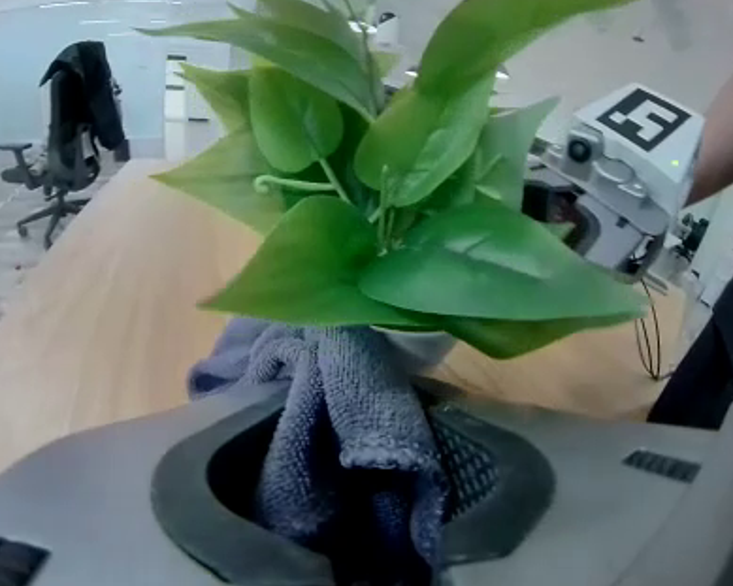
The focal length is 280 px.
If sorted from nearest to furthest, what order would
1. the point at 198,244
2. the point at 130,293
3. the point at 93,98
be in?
the point at 130,293
the point at 198,244
the point at 93,98

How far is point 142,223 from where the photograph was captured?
1.002 ft

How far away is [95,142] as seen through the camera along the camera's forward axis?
3.787 feet

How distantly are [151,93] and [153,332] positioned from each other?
5.252 m

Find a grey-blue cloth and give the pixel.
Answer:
[343,411]

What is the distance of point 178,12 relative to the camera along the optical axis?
2586mm

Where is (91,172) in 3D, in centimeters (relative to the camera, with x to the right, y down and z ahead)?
(-169.0, -67.2, 118.8)

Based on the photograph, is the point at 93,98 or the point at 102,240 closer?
the point at 102,240

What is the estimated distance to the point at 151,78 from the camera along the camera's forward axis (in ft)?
9.534

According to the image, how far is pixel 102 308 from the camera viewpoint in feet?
0.626

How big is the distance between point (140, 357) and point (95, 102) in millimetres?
1848

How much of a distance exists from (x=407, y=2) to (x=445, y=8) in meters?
0.724

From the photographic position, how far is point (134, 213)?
1.044 feet

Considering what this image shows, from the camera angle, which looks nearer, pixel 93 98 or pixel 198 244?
pixel 198 244

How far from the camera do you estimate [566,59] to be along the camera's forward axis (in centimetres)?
374.3

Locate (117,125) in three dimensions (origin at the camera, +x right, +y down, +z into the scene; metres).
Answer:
(-1.513, -0.963, 1.160)

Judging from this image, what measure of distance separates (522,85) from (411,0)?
9.308 ft

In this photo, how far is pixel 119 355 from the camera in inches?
6.57
